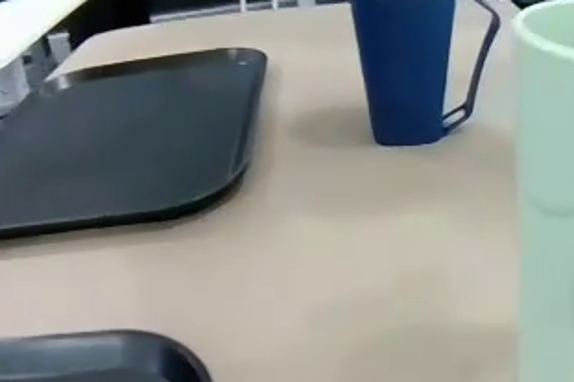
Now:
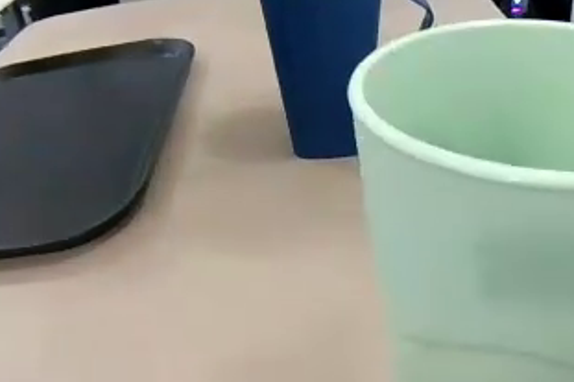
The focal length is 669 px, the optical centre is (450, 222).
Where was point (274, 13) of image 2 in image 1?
[362, 17]
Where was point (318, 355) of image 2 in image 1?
[423, 290]
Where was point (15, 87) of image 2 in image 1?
[96, 87]
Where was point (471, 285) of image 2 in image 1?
out of view
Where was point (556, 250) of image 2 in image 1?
out of view
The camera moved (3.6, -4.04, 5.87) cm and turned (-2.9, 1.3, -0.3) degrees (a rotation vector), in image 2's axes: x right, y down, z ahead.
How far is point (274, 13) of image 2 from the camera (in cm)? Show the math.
Match in image 1: (362, 17)
Lens distortion: too large to triangulate
Depth ≈ 37.1 cm
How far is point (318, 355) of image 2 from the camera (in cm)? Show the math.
Match in image 1: (423, 290)
Lens distortion: small
Without the rotation = (423, 290) rotated by (2.9, -1.3, 0.3) degrees = (408, 256)
Disparity in y = 256 - 355 = -99 px
Pixels from centre = 256 - 222 = 34 px
Depth = (focal length · move down - pixels from centre · move ahead) / disparity = (669 · (-4.04) - 34 · 5.87) / (-99) = (-2702.76 - 199.58) / (-99) = -2902.34 / (-99) = 29.3 cm
